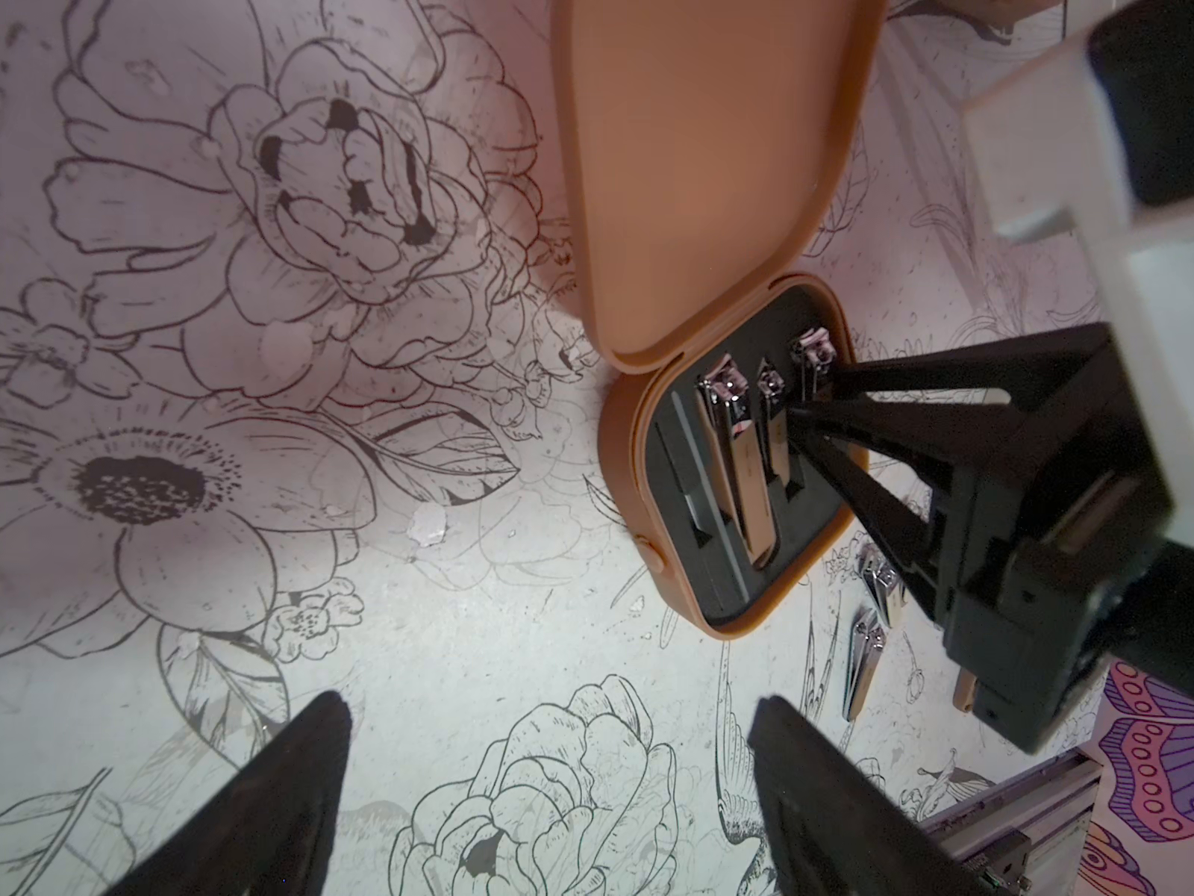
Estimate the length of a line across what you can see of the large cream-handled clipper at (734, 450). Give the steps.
Actual size ≈ 7.6 cm
Opposite edges: (719, 361), (753, 563)
Size in pixels = sqrt((753 - 719)^2 + (563 - 361)^2) = 205 px
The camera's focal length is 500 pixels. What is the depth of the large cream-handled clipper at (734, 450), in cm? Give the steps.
Distance = focal length * actual size / size in pixels = 500 * 7.6 / 205 = 18.5 cm
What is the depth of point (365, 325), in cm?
13.1
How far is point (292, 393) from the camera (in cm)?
12.5
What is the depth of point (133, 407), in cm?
11.1
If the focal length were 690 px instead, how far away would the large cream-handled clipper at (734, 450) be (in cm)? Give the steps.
Distance = focal length * actual size / size in pixels = 690 * 7.6 / 205 = 25.6 cm
